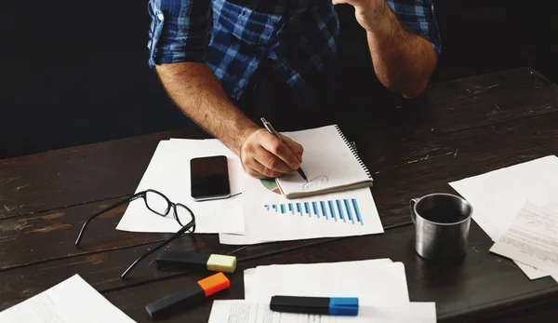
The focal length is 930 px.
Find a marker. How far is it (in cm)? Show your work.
Position in the image: (315, 305)
Endpoints: (270, 303), (357, 306)
Span in pixels = √((357 - 270)² + (306 - 303)²) = 87 px
Physical span ≈ 11.8 cm
Distance from the camera = focal length · physical span / span in pixels = 930 · 11.8 / 87 = 126.1 cm
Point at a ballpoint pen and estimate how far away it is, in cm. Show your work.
Position in the image: (276, 135)
Endpoints: (262, 117), (307, 181)
Span in pixels = √((307 - 262)² + (181 - 117)²) = 78 px
Physical span ≈ 13.0 cm
Distance from the camera = focal length · physical span / span in pixels = 930 · 13.0 / 78 = 155.0 cm
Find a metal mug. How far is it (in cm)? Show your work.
Position in the image: (442, 227)
Endpoints: (437, 193), (445, 260)
Span in pixels = √((445 - 437)² + (260 - 193)²) = 67 px
Physical span ≈ 9.5 cm
Distance from the camera = focal length · physical span / span in pixels = 930 · 9.5 / 67 = 131.9 cm
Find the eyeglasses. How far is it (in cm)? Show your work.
Position in the image: (158, 209)
Endpoints: (79, 232), (192, 212)
Span in pixels = √((192 - 79)² + (232 - 212)²) = 115 px
Physical span ≈ 18.3 cm
Distance from the camera = focal length · physical span / span in pixels = 930 · 18.3 / 115 = 148.0 cm
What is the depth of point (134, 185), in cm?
154.7
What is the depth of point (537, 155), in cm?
152.9
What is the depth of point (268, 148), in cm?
150.6
